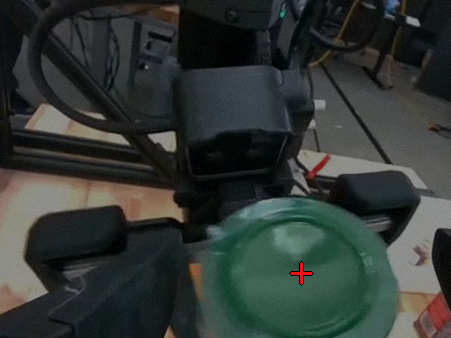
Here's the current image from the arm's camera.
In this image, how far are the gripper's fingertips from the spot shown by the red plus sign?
about 22 millimeters
